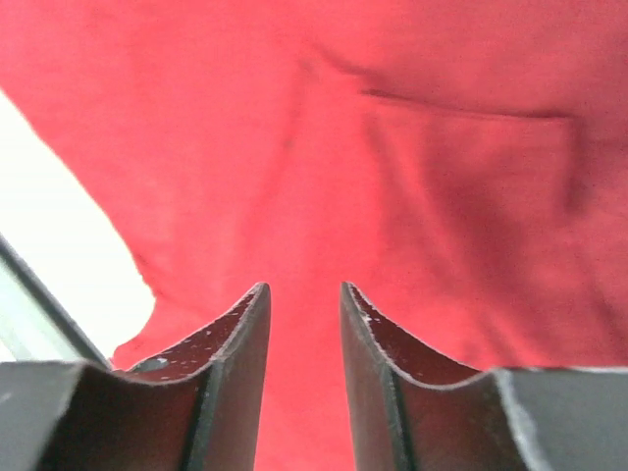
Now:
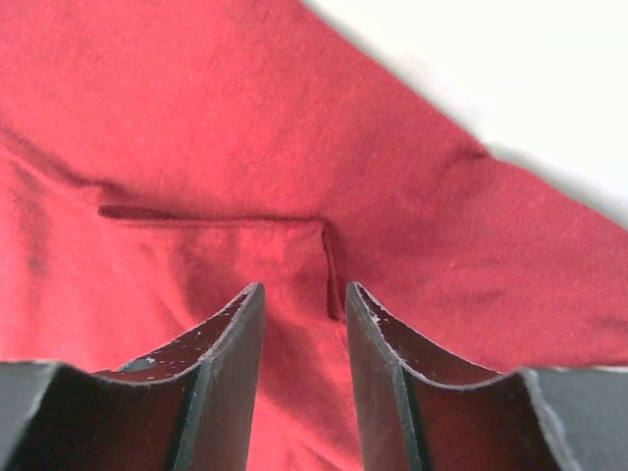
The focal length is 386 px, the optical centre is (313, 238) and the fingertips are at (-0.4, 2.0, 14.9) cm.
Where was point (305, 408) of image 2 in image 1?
[508, 301]
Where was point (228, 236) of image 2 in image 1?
[470, 127]
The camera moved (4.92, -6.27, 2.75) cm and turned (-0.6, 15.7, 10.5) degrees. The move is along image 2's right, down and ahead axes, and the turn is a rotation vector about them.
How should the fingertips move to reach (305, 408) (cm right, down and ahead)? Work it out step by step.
In image 1: (508, 301)
Lens distortion: small
Without the rotation = (508, 301) rotated by (0.6, -15.7, -10.5) degrees = (396, 267)
Parallax in y = 267 - 408 = -141 px
Pixels from centre = 267 - 238 = 29 px
Depth = (focal length · move down - pixels from centre · move ahead) / parallax = (386 · (-6.27) - 29 · 2.75) / (-141) = (-2420.22 - 79.75) / (-141) = -2499.97 / (-141) = 17.7 cm
Right of the camera = (x - centre x) · depth / focal length = (305 - 313) · 17.7 / 386 = -0.4 cm
Down from the camera = (y - centre y) · depth / focal length = (408 - 238) · 17.7 / 386 = 7.8 cm
Offset = (right, down, depth) - fingertips = (-0.4, 7.8, 17.7) - (-0.4, 2.0, 14.9) = (0.0, 5.8, 2.8) cm
If I closed now, would that point be between the fingertips? no
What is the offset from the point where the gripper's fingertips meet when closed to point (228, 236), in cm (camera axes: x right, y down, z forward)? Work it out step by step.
In image 1: (470, 127)
Lens distortion: small
Without the rotation = (470, 127) rotated by (0.6, -15.7, -10.5) degrees = (336, 114)
Parallax in y = 114 - 236 = -122 px
Pixels from centre = 114 - 238 = -124 px
Depth = (focal length · move down - pixels from centre · move ahead) / parallax = (386 · (-6.27) - (-124) · 2.75) / (-122) = (-2420.22 - (-341)) / (-122) = -2079.22 / (-122) = 17.0 cm
Right of the camera = (x - centre x) · depth / focal length = (228 - 313) · 17.0 / 386 = -3.7 cm
Down from the camera = (y - centre y) · depth / focal length = (236 - 238) · 17.0 / 386 = -0.1 cm
Offset = (right, down, depth) - fingertips = (-3.7, -0.1, 17.0) - (-0.4, 2.0, 14.9) = (-3.3, -2.1, 2.1) cm
If I closed now, would that point be between the fingertips? no
